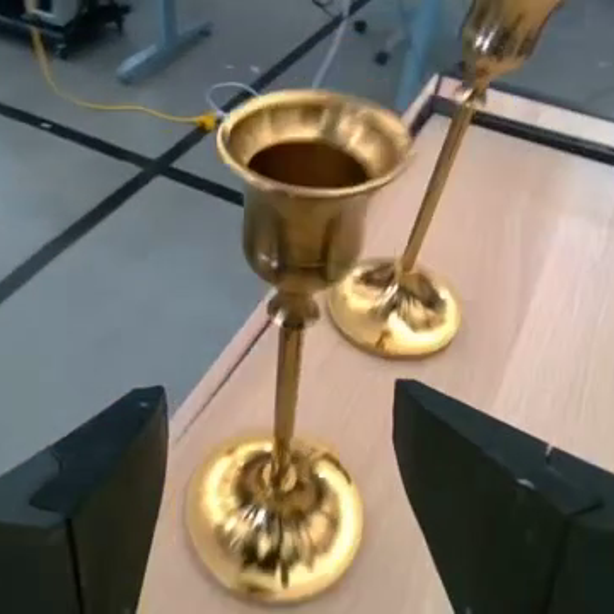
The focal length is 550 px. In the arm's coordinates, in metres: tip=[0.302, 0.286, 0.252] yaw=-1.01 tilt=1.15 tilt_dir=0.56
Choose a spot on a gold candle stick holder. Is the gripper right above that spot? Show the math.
Gold candle stick holder: at (316, 145)
Spot straight below the gripper: (272, 597)
Offset right in the image ≈ 0.008 m
Offset up in the image ≈ 0.041 m
Image right, in the arm's axes = (cos(yaw), sin(yaw)) = (cos(-1.01), sin(-1.01)) = (0.532, -0.847)
Image up, in the arm's axes = (-sin(yaw), cos(yaw)) = (0.847, 0.532)
Move = offset right · image right + offset up · image up = 0.008 · (0.532, -0.847) + 0.041 · (0.847, 0.532) = (0.039, 0.015) m
New position = tip + move = (0.302, 0.286) + (0.039, 0.015) = (0.341, 0.301) m
Length of the move = √(0.039² + 0.015²) = 0.042 m
Lined up (within 0.02 m)? 0.042 ≥ 0.02, so no
